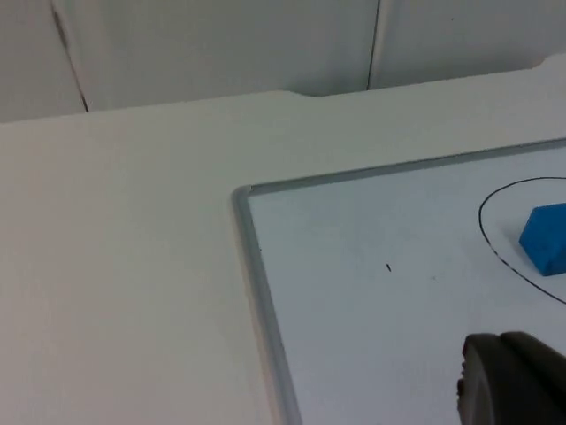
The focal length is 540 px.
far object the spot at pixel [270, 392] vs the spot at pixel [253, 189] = spot at pixel [253, 189]
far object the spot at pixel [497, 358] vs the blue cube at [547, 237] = blue cube at [547, 237]
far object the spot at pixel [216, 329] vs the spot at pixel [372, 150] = spot at pixel [372, 150]
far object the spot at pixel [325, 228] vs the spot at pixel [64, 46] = spot at pixel [64, 46]
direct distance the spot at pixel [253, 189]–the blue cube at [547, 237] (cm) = 30.9
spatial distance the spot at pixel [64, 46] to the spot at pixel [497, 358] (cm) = 69.4
